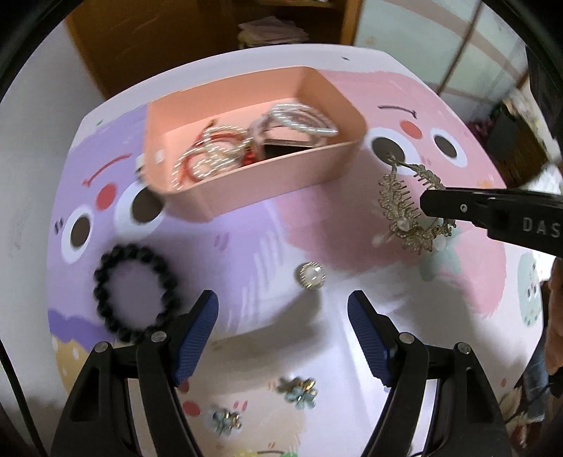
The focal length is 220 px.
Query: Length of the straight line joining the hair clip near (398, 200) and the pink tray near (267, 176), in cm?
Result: 8.7 centimeters
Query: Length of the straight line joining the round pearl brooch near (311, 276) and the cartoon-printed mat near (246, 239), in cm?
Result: 5.5 centimeters
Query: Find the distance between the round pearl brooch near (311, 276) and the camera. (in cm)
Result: 15.3 centimeters
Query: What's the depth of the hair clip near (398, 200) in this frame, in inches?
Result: 4.8 inches
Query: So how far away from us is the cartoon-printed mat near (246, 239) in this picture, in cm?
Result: 16.2 centimeters
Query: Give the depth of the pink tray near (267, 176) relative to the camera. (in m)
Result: 0.143 meters
